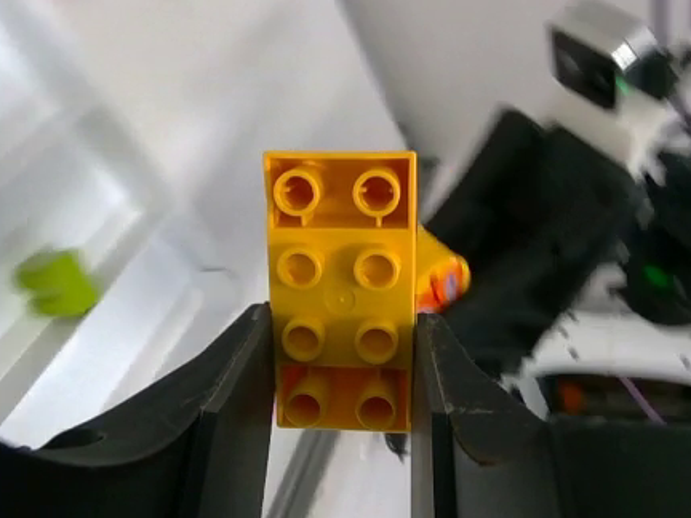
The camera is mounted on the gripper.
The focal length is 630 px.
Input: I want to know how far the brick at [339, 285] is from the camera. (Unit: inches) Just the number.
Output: 5.3
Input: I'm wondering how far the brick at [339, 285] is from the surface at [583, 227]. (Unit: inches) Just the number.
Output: 7.1
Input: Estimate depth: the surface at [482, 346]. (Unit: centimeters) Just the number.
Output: 29.8
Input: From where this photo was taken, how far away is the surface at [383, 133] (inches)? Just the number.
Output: 29.6
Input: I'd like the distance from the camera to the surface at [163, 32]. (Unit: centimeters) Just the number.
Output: 45.9
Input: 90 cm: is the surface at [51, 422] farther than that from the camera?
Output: No
